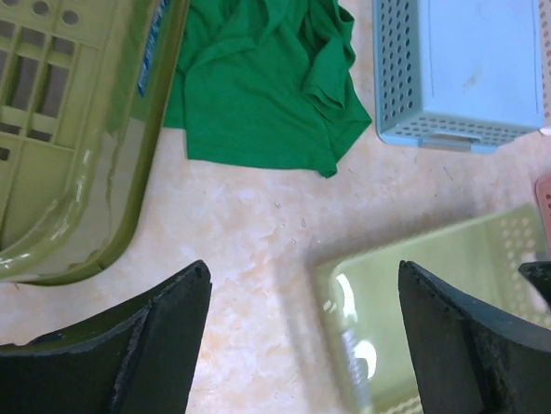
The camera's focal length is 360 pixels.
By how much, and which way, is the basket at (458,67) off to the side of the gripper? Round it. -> 17 centimetres right.
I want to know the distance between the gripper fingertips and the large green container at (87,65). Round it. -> 19 centimetres.
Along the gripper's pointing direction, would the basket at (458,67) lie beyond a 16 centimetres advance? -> Yes.
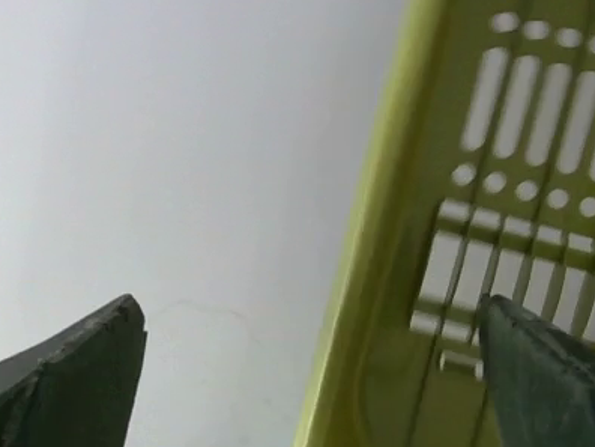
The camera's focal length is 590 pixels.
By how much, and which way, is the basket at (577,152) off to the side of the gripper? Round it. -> 14 centimetres right.
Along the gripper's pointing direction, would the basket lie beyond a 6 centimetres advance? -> Yes.
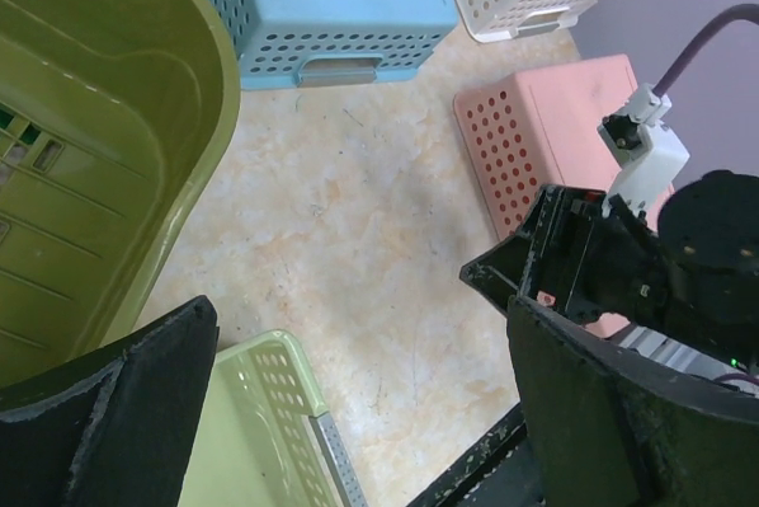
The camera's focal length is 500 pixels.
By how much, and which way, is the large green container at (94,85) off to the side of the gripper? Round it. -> 19 centimetres left.
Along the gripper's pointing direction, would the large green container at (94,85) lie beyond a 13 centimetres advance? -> Yes.
